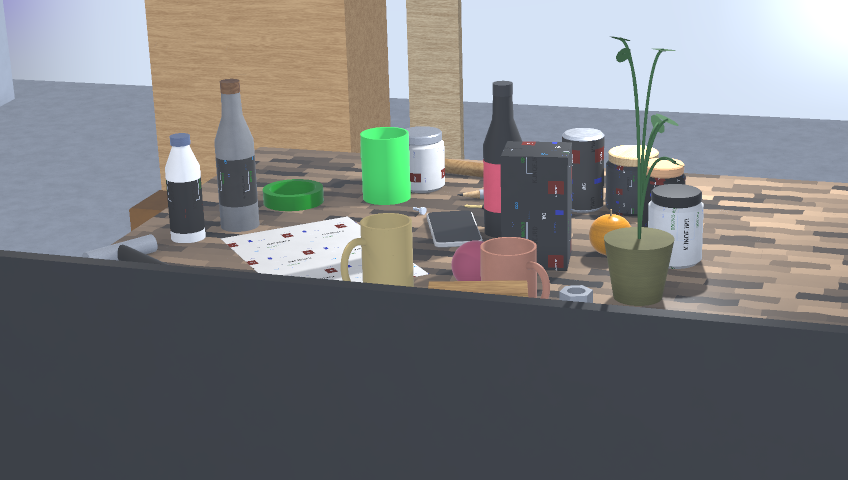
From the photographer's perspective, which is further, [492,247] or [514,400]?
[492,247]

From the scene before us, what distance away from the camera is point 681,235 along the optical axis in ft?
6.68

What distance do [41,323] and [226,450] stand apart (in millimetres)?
271

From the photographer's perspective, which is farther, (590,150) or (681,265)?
(590,150)

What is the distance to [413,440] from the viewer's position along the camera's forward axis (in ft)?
5.43

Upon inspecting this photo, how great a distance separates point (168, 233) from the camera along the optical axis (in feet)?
7.44

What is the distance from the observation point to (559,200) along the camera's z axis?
203.1 centimetres

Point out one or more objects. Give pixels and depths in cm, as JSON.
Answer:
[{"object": "phone", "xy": [453, 228], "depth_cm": 222.7}]

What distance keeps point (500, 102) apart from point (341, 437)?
0.67 m

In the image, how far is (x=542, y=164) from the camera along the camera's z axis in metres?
2.02

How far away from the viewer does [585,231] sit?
7.291ft

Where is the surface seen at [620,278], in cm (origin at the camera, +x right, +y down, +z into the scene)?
(25.8, 5.1, 192.6)

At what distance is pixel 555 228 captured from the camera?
2045mm

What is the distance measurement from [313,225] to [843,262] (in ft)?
2.61

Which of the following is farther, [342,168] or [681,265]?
[342,168]

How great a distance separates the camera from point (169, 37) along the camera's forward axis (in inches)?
205.50

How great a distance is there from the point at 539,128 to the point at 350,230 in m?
4.21

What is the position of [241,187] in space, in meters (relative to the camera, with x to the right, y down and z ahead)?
(-0.279, -0.080, 2.244)
